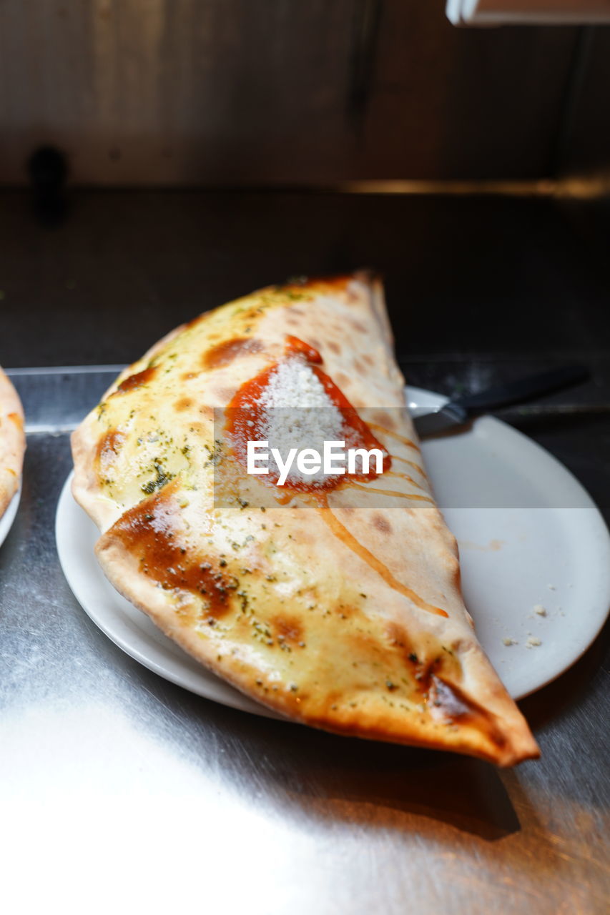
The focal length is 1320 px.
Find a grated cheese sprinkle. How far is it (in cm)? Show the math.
Pixel: (299, 415)
Edges: (287, 359), (315, 484)
Apparent span = √((315 − 287)² + (484 − 359)²) = 128 px
True span ≈ 6.3 cm
Depth = focal length × true span ÷ apparent span = 1320 × 6.3 ÷ 128 = 65.0 cm
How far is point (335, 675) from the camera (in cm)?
55.2
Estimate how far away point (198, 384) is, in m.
0.660
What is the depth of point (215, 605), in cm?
57.0
